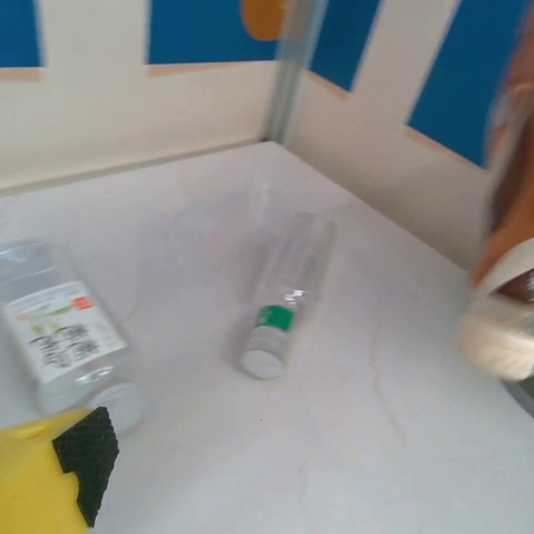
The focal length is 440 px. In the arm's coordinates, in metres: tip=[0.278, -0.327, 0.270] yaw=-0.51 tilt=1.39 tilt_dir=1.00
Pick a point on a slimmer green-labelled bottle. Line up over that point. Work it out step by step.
Slimmer green-labelled bottle: pixel (282, 299)
Spot straight below the gripper: below the image
Gap right in the image: about 0.017 m
Gap up in the image: about 0.264 m
Image right, in the arm's axes = (cos(yaw), sin(yaw)) = (cos(-0.51), sin(-0.51)) = (0.873, -0.488)
Image up, in the arm's axes = (-sin(yaw), cos(yaw)) = (0.488, 0.873)
Move = gap right * image right + gap up * image up = 0.017 * (0.873, -0.488) + 0.264 * (0.488, 0.873) = (0.144, 0.222) m
Goal = tip + move = (0.278, -0.327) + (0.144, 0.222) = (0.422, -0.105) m
Distance to move = sqrt(0.144^2 + 0.222^2) = 0.265 m
Lined up already (within 0.02 m)? 0.265 >= 0.02, so no
